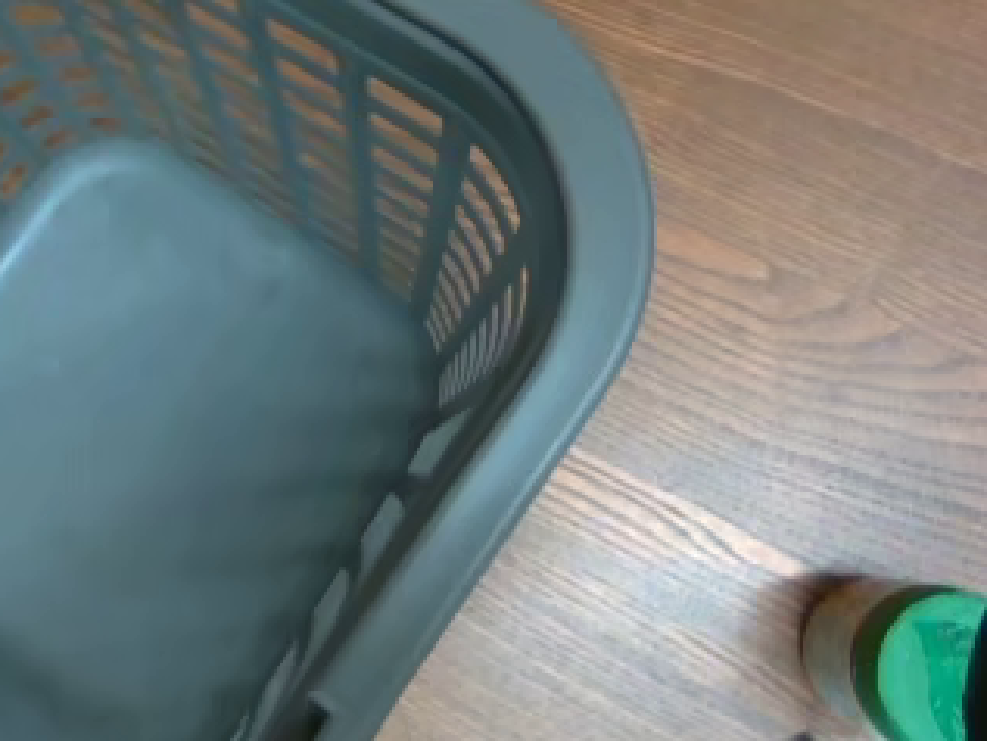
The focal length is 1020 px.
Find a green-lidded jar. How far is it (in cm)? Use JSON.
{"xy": [888, 639], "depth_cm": 37.7}
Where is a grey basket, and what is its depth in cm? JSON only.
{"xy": [7, 231], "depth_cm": 50.4}
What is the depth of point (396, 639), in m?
0.208
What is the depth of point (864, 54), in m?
0.519
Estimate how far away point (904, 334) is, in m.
0.484
